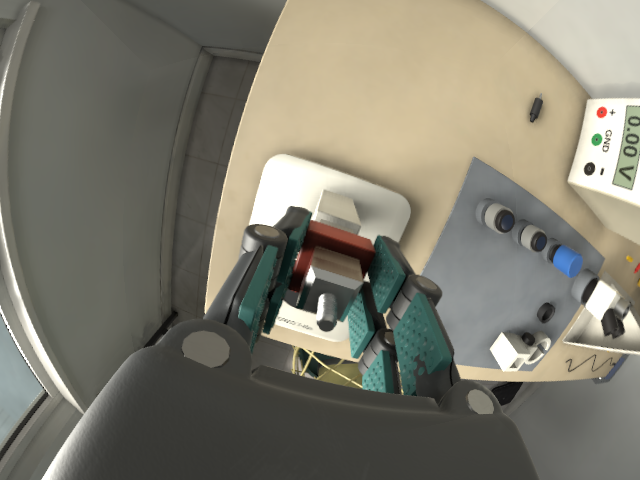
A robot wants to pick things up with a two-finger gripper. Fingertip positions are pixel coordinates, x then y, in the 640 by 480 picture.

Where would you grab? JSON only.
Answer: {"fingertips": [[532, 319], [555, 303]]}

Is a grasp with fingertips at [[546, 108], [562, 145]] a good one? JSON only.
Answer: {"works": false, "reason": "misses"}

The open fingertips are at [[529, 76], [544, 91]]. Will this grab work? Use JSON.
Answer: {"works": false, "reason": "misses"}

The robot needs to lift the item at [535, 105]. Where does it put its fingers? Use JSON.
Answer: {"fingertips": [[526, 99], [541, 113]]}

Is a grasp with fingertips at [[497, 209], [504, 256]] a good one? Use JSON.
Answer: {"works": false, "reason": "finger_hits_object"}

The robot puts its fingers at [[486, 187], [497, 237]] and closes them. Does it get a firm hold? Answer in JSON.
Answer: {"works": true}

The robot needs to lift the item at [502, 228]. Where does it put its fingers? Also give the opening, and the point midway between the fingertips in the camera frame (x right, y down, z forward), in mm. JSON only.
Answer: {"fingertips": [[482, 233], [498, 194]], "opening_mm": 53, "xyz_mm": [210, -32, 257]}

